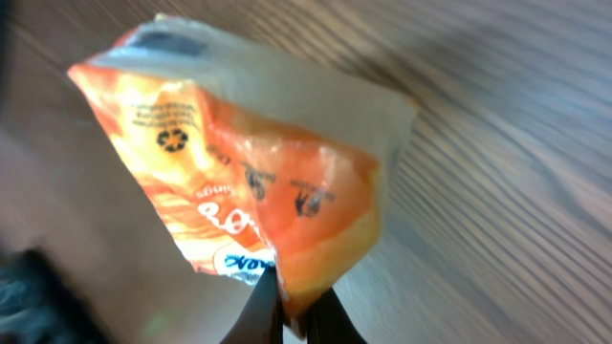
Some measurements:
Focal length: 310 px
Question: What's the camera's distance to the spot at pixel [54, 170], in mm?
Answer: Maybe 310 mm.

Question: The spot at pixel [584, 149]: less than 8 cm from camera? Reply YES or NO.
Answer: NO.

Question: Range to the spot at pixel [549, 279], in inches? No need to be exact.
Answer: Looks like 6 in.

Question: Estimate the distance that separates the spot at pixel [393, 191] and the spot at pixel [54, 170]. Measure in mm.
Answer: About 331 mm.

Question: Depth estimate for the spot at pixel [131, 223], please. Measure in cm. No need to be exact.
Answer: Around 27 cm.

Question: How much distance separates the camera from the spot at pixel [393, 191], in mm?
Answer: I'd say 175 mm.

